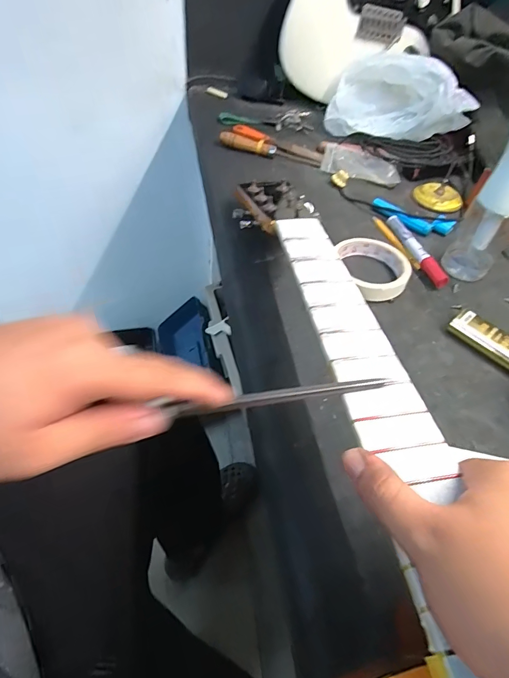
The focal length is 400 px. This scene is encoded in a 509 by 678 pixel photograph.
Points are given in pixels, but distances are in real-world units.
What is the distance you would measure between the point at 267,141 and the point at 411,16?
1.139 ft

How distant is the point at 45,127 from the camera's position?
1439 millimetres

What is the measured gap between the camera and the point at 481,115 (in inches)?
25.41

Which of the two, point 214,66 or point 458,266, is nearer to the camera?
point 458,266

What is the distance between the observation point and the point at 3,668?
0.928ft

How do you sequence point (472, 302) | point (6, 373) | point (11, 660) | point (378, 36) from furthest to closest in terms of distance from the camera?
point (378, 36), point (472, 302), point (11, 660), point (6, 373)

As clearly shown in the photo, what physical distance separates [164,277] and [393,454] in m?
1.04

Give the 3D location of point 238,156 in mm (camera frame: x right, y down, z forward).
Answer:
(-26, -300, 654)

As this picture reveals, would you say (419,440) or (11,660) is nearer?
(419,440)

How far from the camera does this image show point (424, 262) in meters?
0.48

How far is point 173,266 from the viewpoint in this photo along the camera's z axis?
1161 millimetres

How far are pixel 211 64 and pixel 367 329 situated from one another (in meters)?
0.81

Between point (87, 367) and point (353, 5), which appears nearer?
point (87, 367)

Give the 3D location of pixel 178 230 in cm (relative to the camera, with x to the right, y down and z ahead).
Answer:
(-20.4, -29.3, 107.7)

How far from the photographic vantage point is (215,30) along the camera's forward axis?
0.81 meters

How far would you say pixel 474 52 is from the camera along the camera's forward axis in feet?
2.06

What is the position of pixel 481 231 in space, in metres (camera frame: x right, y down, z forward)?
(0.264, -0.124, 0.463)

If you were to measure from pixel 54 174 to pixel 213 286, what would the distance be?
0.92m

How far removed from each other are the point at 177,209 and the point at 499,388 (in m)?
0.87

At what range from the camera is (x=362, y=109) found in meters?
0.69

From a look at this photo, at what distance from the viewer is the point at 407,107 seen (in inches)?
26.85

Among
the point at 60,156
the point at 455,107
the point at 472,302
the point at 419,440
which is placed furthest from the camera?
the point at 60,156

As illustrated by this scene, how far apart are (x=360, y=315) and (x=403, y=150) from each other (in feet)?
1.60
